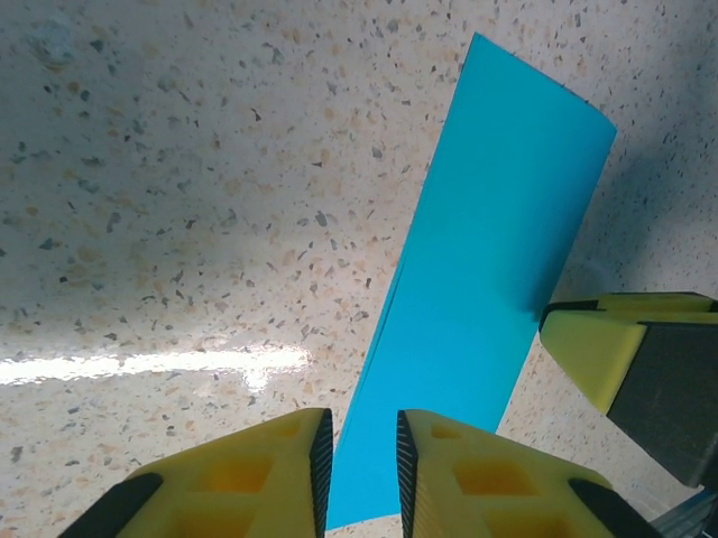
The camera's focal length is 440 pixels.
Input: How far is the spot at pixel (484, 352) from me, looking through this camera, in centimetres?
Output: roughly 19.4 centimetres
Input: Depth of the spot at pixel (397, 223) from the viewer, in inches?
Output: roughly 5.7 inches
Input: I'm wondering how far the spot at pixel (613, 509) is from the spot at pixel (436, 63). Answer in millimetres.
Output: roughly 123 millimetres
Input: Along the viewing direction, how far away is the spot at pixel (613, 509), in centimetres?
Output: roughly 5.5 centimetres
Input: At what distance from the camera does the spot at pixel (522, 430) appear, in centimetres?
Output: roughly 23.5 centimetres
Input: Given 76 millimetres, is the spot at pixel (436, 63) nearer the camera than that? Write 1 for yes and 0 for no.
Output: 0
